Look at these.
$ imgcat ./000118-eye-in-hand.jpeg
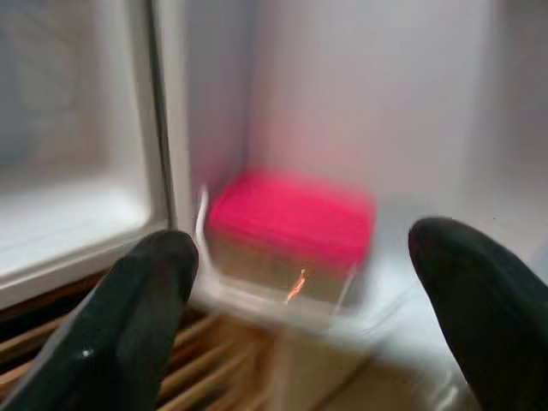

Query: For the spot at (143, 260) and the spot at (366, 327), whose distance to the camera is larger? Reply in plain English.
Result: The spot at (366, 327) is more distant.
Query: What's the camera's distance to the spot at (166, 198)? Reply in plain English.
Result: Maybe 36.2 centimeters.
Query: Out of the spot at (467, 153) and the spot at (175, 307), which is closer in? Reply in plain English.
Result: That would be the spot at (175, 307).
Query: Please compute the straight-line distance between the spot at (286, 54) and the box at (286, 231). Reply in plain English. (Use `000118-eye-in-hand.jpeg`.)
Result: That's roughly 12.4 centimeters.
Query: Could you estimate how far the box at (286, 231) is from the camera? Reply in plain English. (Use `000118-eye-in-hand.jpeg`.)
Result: That's 25.6 centimeters.
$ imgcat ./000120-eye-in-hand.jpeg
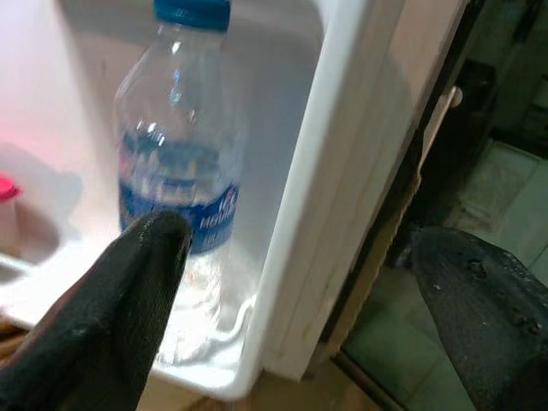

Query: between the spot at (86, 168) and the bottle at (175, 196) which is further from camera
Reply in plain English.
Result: The farther one is the spot at (86, 168).
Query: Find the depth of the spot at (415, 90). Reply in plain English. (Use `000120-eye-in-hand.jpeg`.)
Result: The depth is 18.6 centimeters.
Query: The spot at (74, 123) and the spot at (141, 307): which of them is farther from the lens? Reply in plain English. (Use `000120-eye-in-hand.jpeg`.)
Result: The spot at (74, 123) is the farther one.
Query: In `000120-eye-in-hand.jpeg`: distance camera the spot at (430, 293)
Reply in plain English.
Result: 8.9 centimeters from the camera.
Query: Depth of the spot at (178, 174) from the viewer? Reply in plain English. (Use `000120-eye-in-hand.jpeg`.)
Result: 16.0 centimeters or so.
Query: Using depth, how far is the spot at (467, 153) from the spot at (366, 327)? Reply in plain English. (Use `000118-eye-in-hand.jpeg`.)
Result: Straight line: 15.4 centimeters.
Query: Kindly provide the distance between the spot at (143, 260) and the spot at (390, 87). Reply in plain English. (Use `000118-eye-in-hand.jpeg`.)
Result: It comes to 20.3 centimeters.
